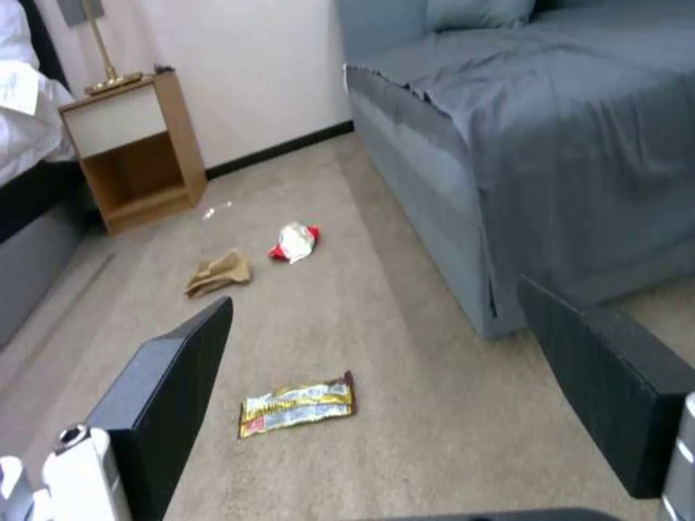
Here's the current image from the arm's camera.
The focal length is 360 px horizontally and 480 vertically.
From the lens, the surface at 229,132 is about 186 centimetres away.
From the lens, the surface at 279,250 is about 105 centimetres away.
From the lens, the surface at 222,153 is about 188 centimetres away.
From the lens, the surface at 360,50 is about 166 centimetres away.
From the lens, the surface at 465,31 is about 128 centimetres away.
From the lens, the surface at 448,146 is about 55 centimetres away.
